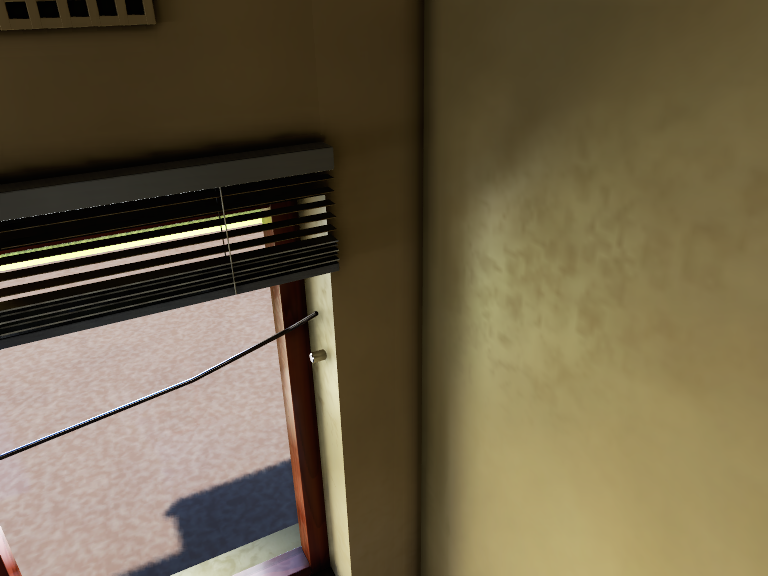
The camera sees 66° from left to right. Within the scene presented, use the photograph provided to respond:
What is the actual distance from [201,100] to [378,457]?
2.238 ft

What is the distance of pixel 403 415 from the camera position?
1.066 metres

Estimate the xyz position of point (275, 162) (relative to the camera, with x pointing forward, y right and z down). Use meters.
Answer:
(0.731, -0.134, -0.155)

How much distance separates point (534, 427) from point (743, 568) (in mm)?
283

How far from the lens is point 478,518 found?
3.222ft

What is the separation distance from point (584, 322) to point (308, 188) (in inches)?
15.77

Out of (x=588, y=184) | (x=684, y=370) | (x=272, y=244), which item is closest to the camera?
(x=684, y=370)

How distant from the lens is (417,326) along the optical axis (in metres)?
1.000

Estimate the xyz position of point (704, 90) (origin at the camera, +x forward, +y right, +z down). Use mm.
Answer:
(472, 256, -158)

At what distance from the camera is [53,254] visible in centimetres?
66.0

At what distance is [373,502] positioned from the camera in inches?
44.02

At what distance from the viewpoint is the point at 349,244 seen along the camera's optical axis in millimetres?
876

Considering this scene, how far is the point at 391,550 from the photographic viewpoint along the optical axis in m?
1.199

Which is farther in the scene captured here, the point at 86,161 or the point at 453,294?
the point at 453,294

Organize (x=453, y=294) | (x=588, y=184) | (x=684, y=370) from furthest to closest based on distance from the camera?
(x=453, y=294)
(x=588, y=184)
(x=684, y=370)

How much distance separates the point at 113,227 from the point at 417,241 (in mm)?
442

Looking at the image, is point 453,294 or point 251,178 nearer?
point 251,178

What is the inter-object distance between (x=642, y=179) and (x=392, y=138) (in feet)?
1.280

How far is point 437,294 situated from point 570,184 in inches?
13.76

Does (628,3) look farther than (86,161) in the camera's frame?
No

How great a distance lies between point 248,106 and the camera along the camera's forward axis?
0.731m

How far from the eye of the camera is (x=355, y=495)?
3.569 feet

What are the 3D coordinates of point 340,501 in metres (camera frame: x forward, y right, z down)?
(1.118, -0.082, 0.403)
